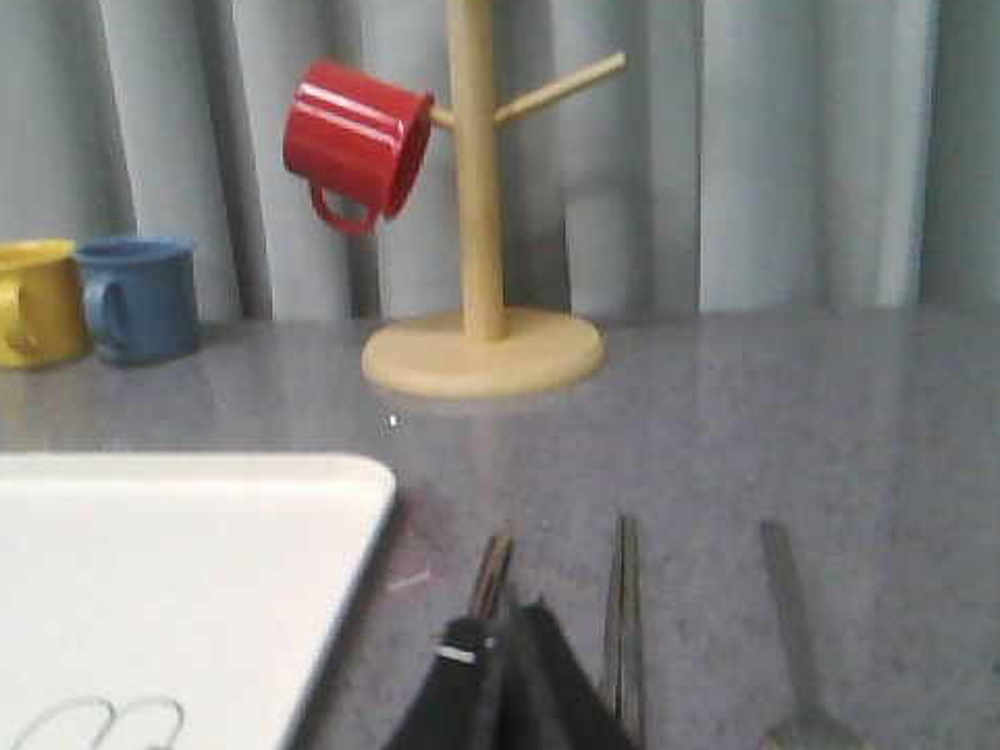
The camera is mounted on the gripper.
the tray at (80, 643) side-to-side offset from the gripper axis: 6 in to the left.
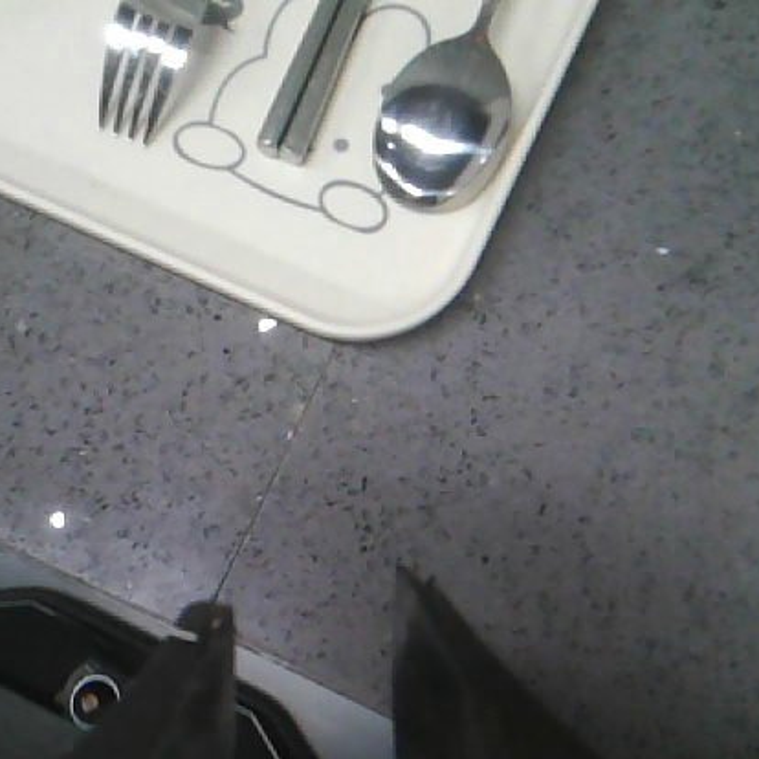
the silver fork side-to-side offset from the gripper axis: 2 in to the left.
